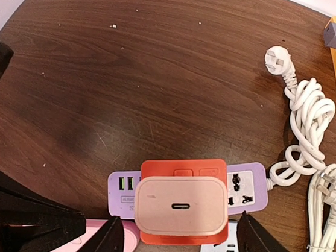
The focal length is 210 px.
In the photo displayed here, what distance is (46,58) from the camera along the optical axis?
0.302 meters

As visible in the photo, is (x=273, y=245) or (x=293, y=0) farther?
(x=293, y=0)

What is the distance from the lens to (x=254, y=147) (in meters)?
0.220

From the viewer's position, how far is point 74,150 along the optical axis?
0.806 feet

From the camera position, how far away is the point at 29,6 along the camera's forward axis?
373 mm

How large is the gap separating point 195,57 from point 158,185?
7.87 inches

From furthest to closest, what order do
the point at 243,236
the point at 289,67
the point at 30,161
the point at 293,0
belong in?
the point at 293,0
the point at 30,161
the point at 289,67
the point at 243,236

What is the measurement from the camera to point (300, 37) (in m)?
0.256

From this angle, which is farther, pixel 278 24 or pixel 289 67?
pixel 278 24

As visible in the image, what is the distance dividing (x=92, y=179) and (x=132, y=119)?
0.089 meters

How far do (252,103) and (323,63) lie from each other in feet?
0.495

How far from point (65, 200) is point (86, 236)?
0.072m

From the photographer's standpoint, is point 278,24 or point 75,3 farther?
point 75,3

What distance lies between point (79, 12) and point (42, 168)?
0.945 ft

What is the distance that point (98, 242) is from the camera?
0.068 meters

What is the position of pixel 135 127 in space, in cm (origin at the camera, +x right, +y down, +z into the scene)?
(-3.9, 0.2, 24.4)

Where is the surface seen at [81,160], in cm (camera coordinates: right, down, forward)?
(-10.9, 4.4, 24.1)

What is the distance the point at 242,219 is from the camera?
0.087 meters

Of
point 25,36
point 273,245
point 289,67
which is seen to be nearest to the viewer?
point 273,245

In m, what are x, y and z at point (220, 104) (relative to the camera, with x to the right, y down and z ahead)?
(0.062, -0.026, 0.240)

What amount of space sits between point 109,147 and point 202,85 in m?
0.137

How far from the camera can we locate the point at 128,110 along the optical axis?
0.252 m

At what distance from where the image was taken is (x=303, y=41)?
253mm
